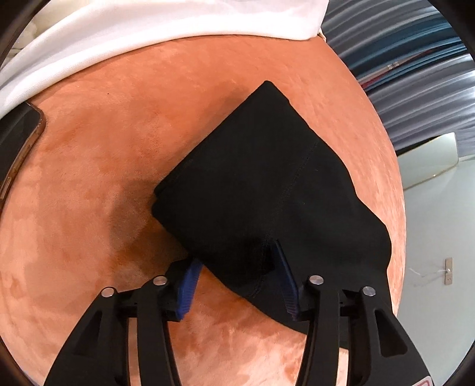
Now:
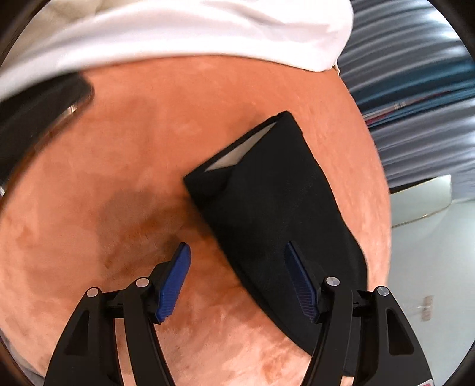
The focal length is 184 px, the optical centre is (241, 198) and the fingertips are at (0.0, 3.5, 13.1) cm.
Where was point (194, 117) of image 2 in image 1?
[162, 111]
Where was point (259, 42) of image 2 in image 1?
[229, 16]
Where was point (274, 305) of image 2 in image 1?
[272, 308]
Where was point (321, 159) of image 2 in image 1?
[322, 130]
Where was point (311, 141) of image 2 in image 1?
[307, 112]
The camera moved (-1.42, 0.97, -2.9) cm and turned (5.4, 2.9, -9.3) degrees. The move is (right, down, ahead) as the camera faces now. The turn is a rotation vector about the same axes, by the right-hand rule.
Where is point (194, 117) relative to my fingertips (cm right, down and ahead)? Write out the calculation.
Match in image 1: (162, 111)
Lens distortion: too large to triangulate
Depth ~ 15.3 cm
Right of the camera ~ -4.3 cm
Down from the camera ~ -7.4 cm
Offset = (right, down, depth) - fingertips = (-4.3, -7.4, 15.3) - (0.0, 3.5, 13.1) = (-4.3, -10.9, 2.2) cm
Between the fingers? no
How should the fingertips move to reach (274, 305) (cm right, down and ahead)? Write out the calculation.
Match in image 1: (272, 308)
Lens distortion: too large to triangulate
Depth ~ 16.1 cm
Right of the camera ~ 3.3 cm
Down from the camera ~ 10.8 cm
Offset = (right, down, depth) - fingertips = (3.3, 10.8, 16.1) - (0.0, 3.5, 13.1) = (3.3, 7.3, 3.0) cm
Between the fingers? no
